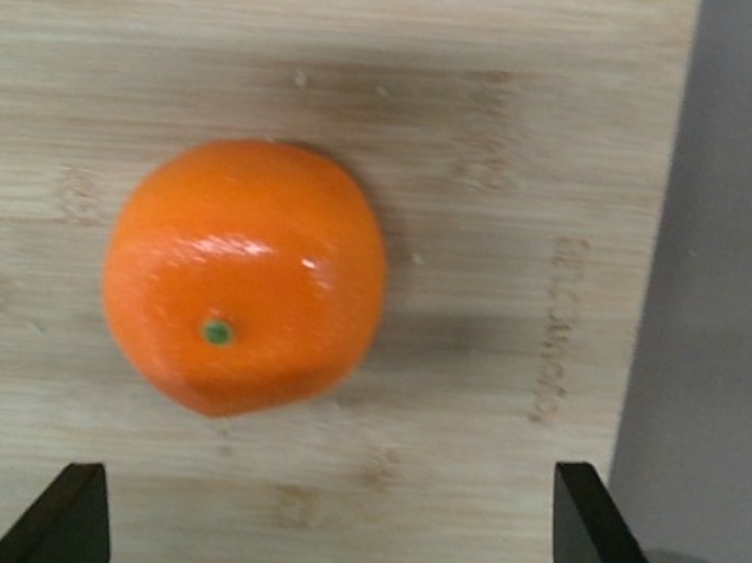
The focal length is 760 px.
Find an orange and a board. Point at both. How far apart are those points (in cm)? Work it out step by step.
Orange: pixel (246, 275), depth ≈ 17.8 cm
Board: pixel (530, 106), depth ≈ 22.0 cm
Difference across the image ≈ 8.8 cm
Depth difference = 22.0 - 17.8 = 4.2 cm
Total distance = sqrt(difference across the image^2 + depth difference^2) = sqrt(8.8^2 + 4.2^2) = 9.8 cm
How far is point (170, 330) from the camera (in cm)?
18.2
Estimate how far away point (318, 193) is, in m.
0.19
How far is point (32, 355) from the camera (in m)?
0.25
